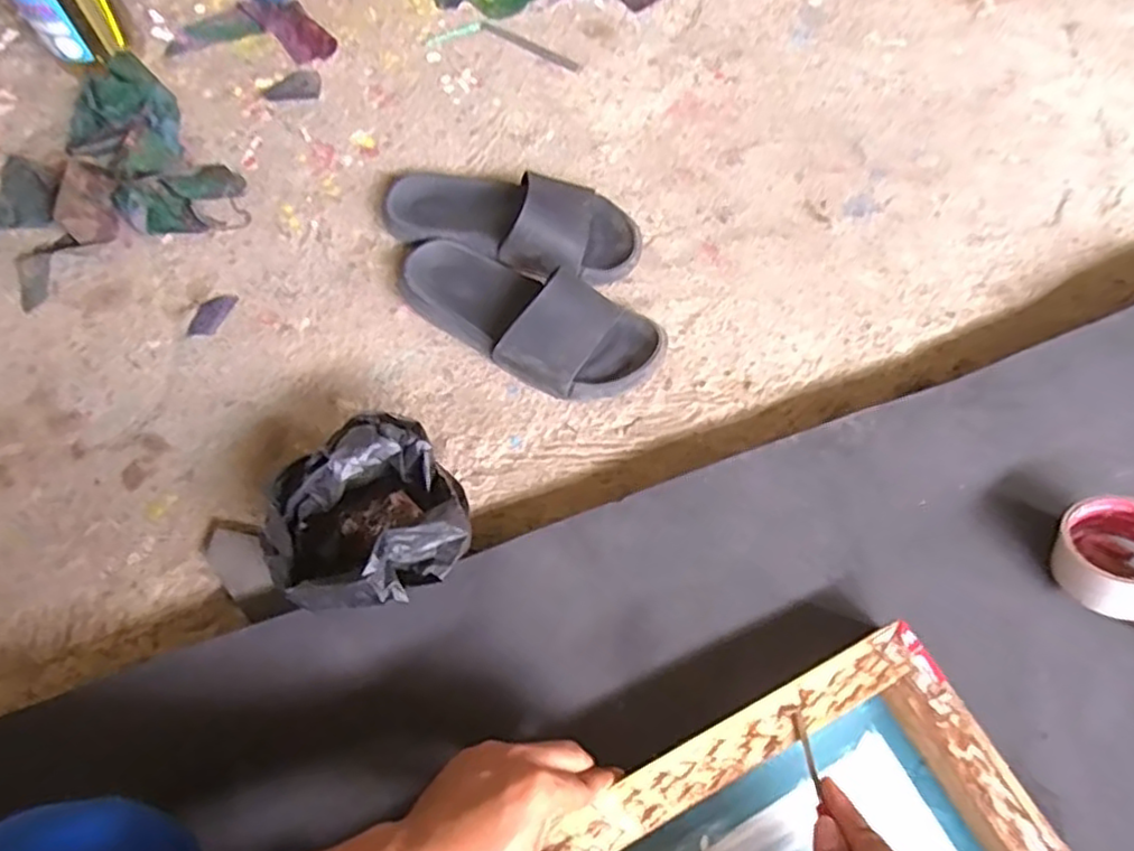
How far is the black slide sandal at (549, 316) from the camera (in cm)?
72.0
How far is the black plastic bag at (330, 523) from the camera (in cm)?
58.9
